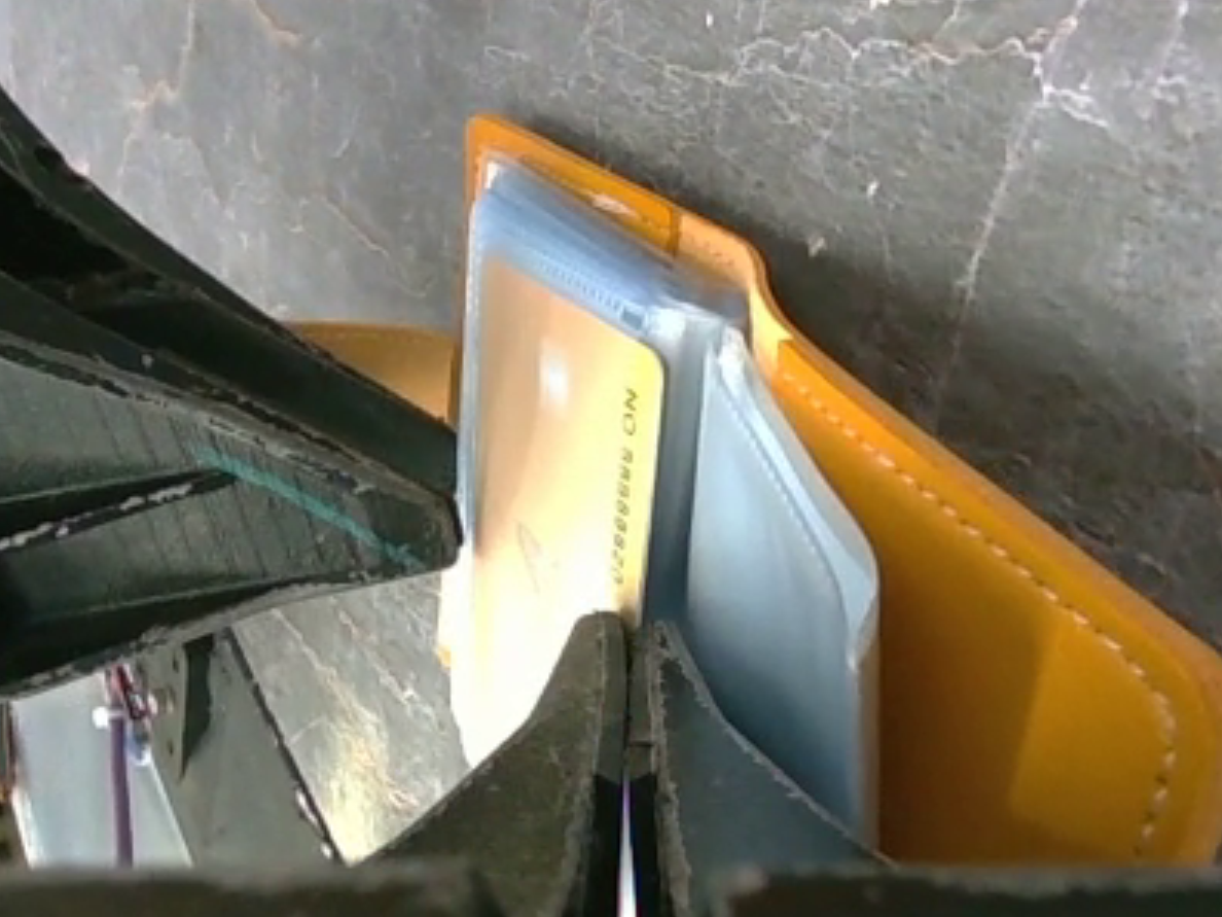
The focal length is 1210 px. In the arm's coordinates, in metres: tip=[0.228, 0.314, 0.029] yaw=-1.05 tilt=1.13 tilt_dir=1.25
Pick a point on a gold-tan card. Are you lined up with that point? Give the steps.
Gold-tan card: at (569, 390)
Where the gripper would land if it went straight down: (748, 620)
Error right in the image ≈ -0.013 m
Error up in the image ≈ 0.030 m
Image right, in the arm's axes = (cos(yaw), sin(yaw)) = (cos(-1.05), sin(-1.05)) = (0.498, -0.867)
Image up, in the arm's axes = (-sin(yaw), cos(yaw)) = (0.867, 0.498)
Move = error right * image right + error up * image up = -0.013 * (0.498, -0.867) + 0.030 * (0.867, 0.498) = (0.020, 0.026) m
New position = tip + move = (0.228, 0.314) + (0.020, 0.026) = (0.248, 0.340) m
Length of the move = sqrt(0.020^2 + 0.026^2) = 0.033 m
Lined up (within 0.02 m)? 0.033 >= 0.02, so no
